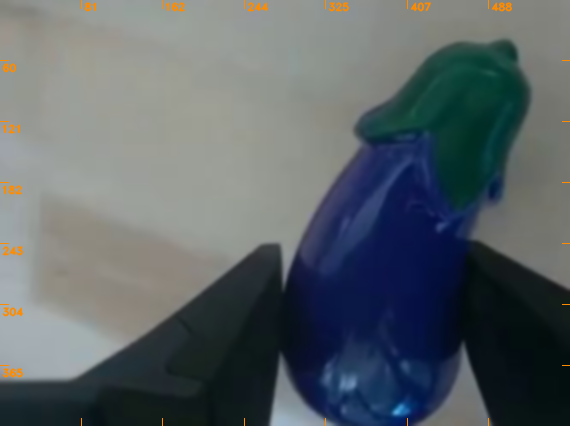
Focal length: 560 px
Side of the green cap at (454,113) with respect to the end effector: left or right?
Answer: right
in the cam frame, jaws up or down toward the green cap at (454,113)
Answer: Move up in the image.
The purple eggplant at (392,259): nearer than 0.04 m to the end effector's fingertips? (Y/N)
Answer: Y
